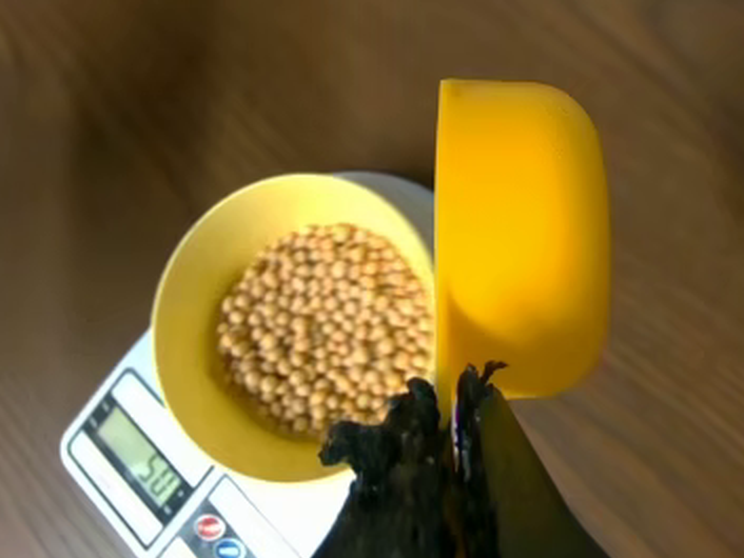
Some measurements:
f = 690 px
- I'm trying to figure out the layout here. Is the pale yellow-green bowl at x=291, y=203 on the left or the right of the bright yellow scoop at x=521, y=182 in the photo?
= left
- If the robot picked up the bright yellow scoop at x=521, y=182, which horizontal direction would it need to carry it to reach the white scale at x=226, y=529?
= left
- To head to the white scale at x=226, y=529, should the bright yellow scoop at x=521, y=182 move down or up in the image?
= down
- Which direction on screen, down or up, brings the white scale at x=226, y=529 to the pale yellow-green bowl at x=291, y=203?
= up
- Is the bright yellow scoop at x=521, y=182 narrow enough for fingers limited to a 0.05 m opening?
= Yes.
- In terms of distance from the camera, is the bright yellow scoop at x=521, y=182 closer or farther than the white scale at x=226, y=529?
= closer
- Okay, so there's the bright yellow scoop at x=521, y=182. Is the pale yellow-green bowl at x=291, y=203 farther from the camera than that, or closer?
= farther
